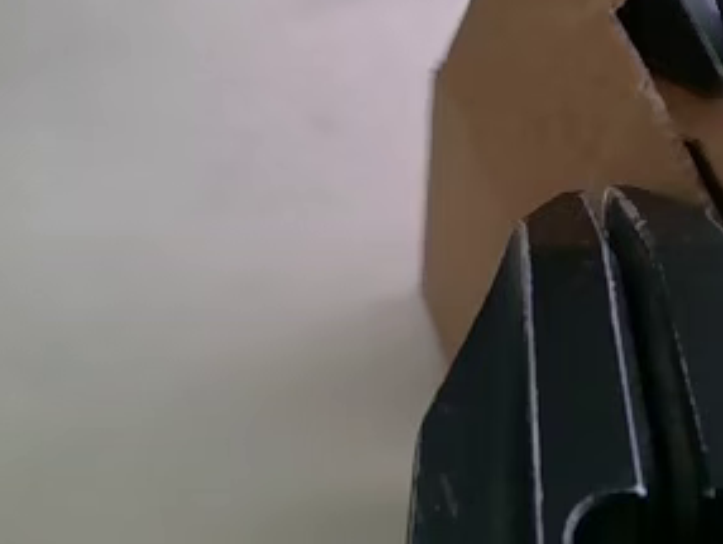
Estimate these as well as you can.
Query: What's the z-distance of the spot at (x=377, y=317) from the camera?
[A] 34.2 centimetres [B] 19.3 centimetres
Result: B
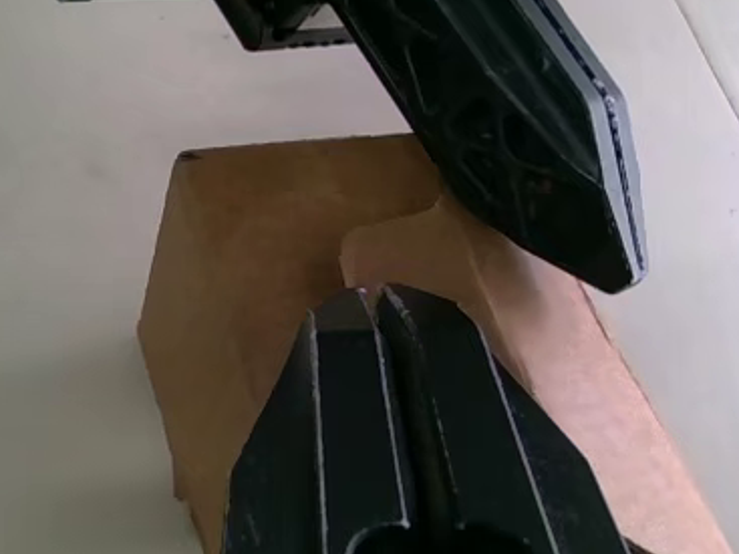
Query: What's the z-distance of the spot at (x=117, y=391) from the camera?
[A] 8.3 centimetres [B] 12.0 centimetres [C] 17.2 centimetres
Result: C
